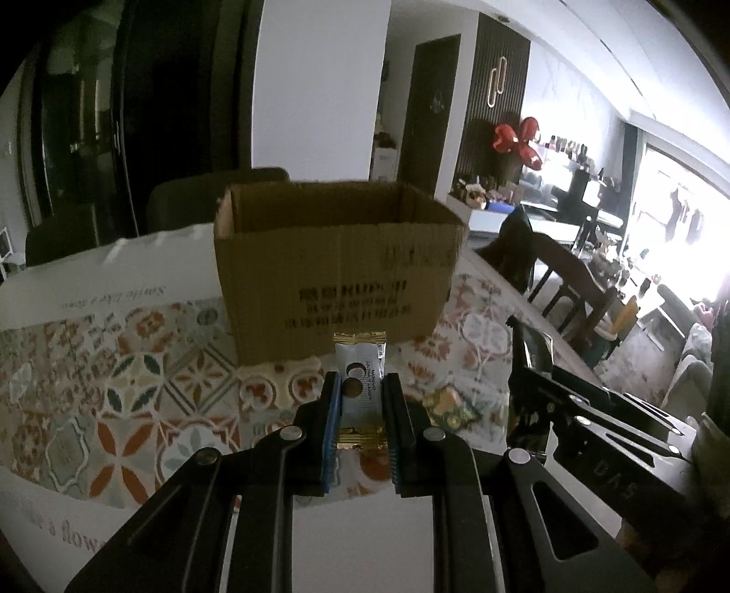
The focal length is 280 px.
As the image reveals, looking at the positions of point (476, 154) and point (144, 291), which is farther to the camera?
point (476, 154)

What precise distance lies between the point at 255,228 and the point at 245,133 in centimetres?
105.6

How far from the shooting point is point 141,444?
18.2 centimetres

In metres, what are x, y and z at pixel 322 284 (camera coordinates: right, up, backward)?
(-0.033, 0.022, -0.238)

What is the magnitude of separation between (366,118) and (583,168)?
3168mm

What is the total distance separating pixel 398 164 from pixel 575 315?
3295mm

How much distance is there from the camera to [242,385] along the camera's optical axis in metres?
0.260

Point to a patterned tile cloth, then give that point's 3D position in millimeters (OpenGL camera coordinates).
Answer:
[136,388], at (-248, -86, -227)

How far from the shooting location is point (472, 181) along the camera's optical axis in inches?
87.65

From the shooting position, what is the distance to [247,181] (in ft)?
1.900

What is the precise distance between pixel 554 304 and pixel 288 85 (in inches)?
51.52

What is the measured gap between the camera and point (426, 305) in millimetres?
300

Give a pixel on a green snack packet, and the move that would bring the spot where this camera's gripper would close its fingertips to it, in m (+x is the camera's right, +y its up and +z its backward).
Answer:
(450, 405), offset (0.086, -0.058, -0.122)

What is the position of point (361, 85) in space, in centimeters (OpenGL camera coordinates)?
(0.0, 106.1, -101.6)

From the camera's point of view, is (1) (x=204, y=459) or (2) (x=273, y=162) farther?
(2) (x=273, y=162)

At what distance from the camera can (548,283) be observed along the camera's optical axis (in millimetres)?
597

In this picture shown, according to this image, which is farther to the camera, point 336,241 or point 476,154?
point 476,154

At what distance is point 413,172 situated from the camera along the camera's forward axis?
2.924 m

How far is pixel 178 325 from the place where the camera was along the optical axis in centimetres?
30.9

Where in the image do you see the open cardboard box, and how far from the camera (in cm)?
(337,269), 23.2 cm
